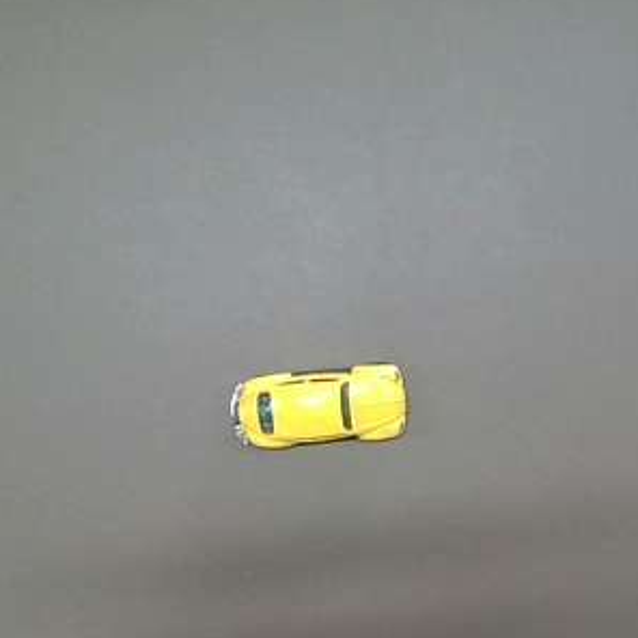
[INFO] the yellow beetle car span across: 5 cm
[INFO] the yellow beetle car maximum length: 11 cm
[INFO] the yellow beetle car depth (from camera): 51 cm
